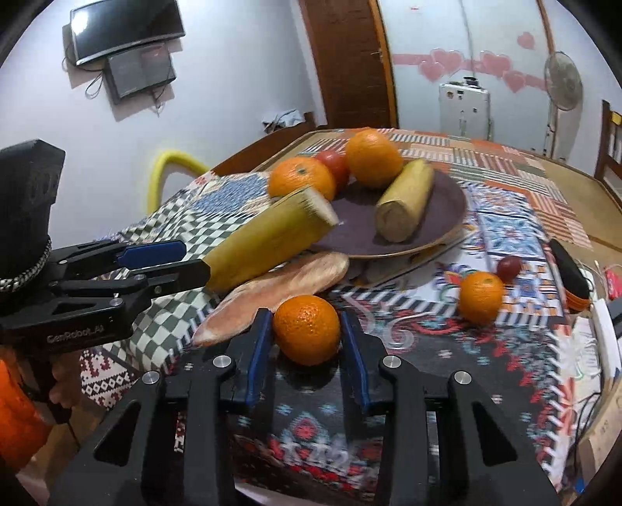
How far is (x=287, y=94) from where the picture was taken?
2011 millimetres

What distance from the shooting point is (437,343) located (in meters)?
0.122

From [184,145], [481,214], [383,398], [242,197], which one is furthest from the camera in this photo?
[184,145]

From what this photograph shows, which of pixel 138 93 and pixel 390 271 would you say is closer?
pixel 390 271

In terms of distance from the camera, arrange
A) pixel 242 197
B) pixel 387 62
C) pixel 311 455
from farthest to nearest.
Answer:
pixel 387 62 > pixel 242 197 > pixel 311 455

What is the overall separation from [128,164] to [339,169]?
1267 millimetres

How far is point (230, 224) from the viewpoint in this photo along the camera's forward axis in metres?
0.282

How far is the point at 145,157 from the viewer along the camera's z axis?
3.399ft

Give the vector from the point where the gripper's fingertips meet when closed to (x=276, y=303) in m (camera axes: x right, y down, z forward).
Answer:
(-0.017, -0.010, 0.011)

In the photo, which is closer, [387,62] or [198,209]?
[198,209]

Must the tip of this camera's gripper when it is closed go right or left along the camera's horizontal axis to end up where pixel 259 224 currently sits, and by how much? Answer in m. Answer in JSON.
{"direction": "left", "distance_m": 0.030}

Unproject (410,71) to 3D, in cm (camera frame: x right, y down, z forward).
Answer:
(86.5, -151.5, 135.5)

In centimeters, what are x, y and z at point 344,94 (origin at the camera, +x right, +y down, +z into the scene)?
(46.6, -186.4, 225.1)

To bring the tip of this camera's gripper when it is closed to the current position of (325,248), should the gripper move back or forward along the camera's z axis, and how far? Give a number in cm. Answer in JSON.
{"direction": "forward", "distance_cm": 4.3}

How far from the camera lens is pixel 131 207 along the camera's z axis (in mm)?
1035

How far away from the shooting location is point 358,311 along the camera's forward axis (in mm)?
151

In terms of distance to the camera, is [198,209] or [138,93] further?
[138,93]

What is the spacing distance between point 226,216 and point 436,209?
0.248m

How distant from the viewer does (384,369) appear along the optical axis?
2.79 inches

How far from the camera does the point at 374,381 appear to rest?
0.228 ft

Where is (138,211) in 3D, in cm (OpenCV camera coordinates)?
(-90.6, -26.2, 107.5)

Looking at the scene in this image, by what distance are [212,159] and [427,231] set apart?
1.619 meters

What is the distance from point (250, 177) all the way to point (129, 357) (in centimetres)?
34.3

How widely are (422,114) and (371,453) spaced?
2.192 m

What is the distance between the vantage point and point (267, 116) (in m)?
1.847

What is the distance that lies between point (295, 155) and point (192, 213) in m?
0.825

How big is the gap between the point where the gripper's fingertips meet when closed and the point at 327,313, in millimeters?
27
